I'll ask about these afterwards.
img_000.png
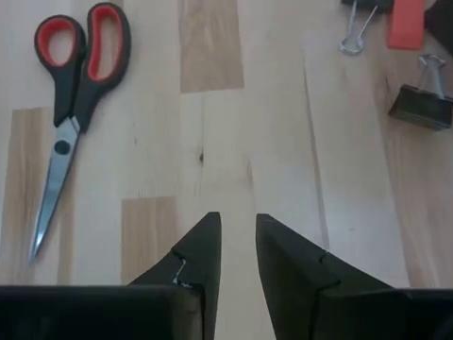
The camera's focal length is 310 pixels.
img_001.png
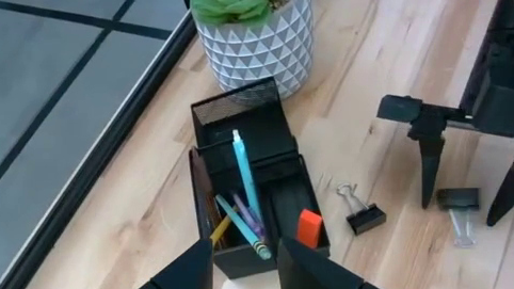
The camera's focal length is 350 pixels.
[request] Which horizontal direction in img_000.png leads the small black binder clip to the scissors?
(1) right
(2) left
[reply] 2
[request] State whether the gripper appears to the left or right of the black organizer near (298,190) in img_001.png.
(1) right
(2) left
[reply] 2
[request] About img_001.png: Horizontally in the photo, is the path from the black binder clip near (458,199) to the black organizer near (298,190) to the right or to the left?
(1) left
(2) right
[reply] 1
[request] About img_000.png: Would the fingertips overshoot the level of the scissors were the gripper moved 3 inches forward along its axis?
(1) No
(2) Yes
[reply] 1
